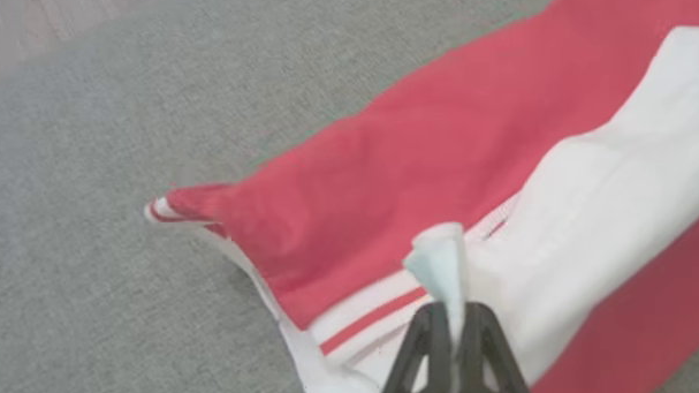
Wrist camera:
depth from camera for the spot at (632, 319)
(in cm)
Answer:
15.9 centimeters.
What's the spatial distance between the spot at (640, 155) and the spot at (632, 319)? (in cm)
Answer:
6.0 centimeters.
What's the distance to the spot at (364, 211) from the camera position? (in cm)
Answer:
17.7 centimeters.
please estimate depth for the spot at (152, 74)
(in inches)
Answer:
11.0 inches.
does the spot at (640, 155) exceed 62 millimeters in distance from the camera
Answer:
Yes.
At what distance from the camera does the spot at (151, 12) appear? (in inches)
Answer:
12.6 inches.
